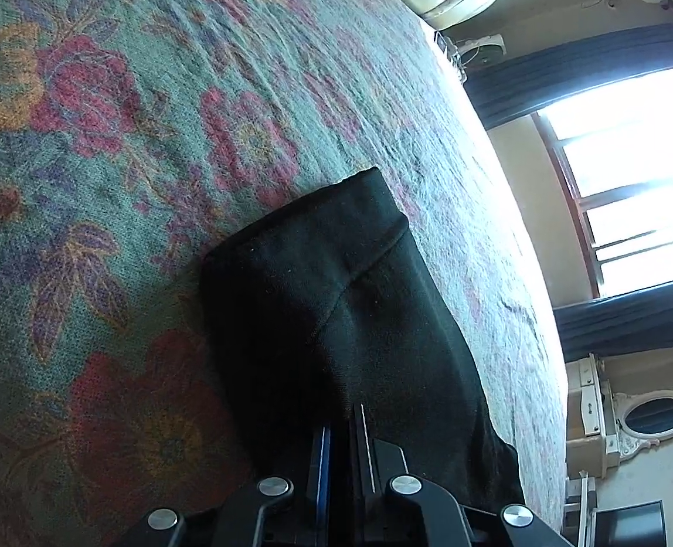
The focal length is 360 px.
Input: What's the z-distance of point column 529, row 223 from the camera, in metres? Roughly is fine.
Output: 2.8 m.
Input: Report the depth value at point column 89, row 105. [metres] Roughly is fine.
Output: 0.1 m.
Input: please estimate depth for point column 595, row 98
[metres] Roughly is fine.
Output: 2.2 m.
Input: What's the depth of point column 530, row 110 in this frame, in metres? Roughly is fine.
Output: 2.4 m.
Input: Depth to point column 583, row 403, please. [metres] Roughly is fine.
Output: 2.2 m.
Input: Seen from the camera, which is farther off, point column 202, row 340 or point column 31, row 278?
Output: Point column 202, row 340.
Input: Find the distance between point column 202, row 340 and point column 529, row 223. [metres] Roughly is fine.
Output: 3.3 m.
Input: how far is point column 530, row 110 from point column 89, row 105 in real life
[metres] Roughly is fine.
Output: 3.1 m.
